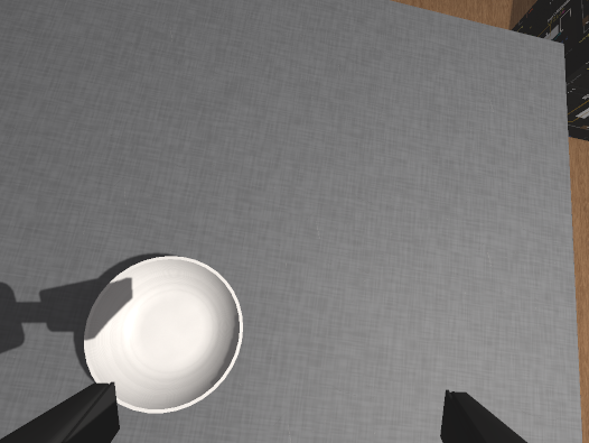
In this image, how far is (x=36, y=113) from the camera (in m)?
0.431

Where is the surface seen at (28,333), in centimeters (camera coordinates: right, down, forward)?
(-24.9, 10.5, 37.7)

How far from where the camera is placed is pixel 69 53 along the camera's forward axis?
453 mm

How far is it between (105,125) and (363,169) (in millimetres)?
293

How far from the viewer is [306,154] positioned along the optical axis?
0.452 meters

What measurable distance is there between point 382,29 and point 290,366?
437 mm

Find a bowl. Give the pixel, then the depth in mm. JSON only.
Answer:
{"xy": [164, 333], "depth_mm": 384}

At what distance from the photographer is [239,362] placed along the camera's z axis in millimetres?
388

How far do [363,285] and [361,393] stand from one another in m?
0.110

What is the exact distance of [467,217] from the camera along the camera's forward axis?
1.488ft

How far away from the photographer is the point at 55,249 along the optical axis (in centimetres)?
39.8

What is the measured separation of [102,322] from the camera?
36.4cm

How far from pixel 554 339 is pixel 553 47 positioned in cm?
40.8

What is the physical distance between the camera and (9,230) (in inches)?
15.69

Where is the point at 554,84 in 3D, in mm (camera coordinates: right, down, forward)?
(365, -191, 518)
